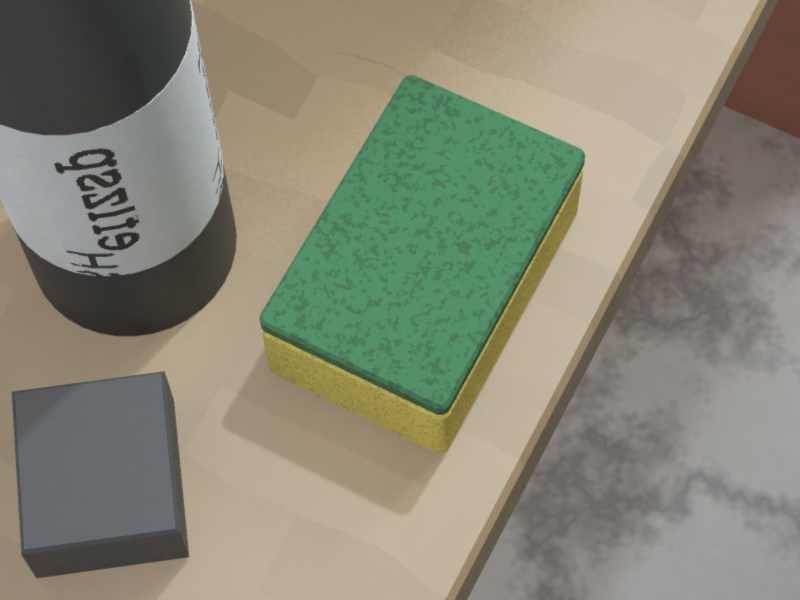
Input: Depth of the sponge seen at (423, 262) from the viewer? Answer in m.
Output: 0.523
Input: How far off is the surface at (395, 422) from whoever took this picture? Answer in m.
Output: 0.531
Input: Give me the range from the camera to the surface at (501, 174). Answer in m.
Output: 0.534
